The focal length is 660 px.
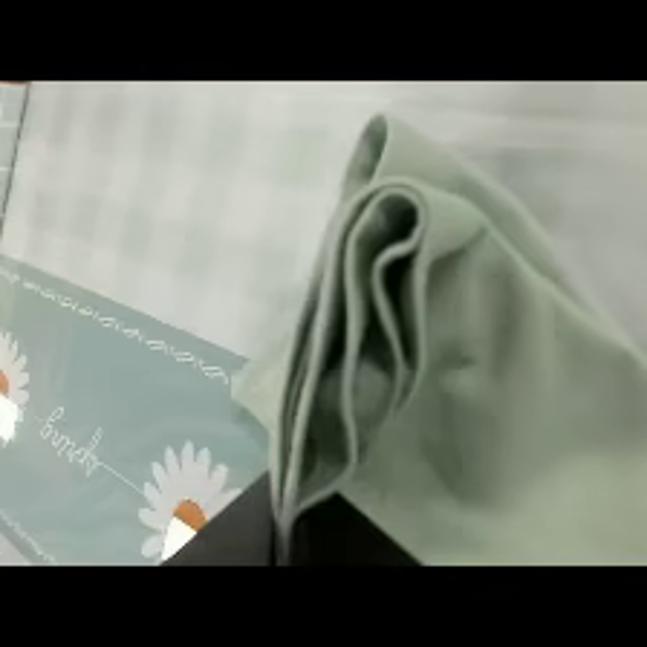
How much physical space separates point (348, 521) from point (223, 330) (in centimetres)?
32.8

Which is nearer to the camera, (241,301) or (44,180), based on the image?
(241,301)

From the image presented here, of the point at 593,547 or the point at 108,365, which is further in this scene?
the point at 108,365

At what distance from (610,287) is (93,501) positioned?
0.450 m

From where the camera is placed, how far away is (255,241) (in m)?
0.451

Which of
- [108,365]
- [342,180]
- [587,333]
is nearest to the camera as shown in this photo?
[587,333]

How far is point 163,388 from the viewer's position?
1.694ft

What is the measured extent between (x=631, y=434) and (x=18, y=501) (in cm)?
58.1

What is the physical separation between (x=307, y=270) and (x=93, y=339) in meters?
0.253

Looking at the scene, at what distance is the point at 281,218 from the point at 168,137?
0.499 ft

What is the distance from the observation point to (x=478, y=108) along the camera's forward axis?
34.6 cm

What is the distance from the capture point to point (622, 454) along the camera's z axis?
287 millimetres

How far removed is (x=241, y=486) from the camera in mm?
455

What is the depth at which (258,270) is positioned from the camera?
44.8 centimetres

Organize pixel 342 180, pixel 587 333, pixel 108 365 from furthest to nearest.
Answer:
pixel 108 365
pixel 342 180
pixel 587 333

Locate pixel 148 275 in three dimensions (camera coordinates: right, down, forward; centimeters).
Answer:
(-10.7, -6.8, 53.5)

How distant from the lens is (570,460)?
0.296 meters

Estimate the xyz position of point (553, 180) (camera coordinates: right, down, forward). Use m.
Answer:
(0.129, -0.085, 0.315)

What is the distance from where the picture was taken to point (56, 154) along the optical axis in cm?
64.3

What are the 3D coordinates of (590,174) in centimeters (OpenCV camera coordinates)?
(14.1, -8.4, 30.3)

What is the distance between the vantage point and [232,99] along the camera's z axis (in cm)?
47.8

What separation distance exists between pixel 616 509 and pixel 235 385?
251 mm

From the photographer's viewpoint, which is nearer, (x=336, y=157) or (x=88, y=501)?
(x=336, y=157)
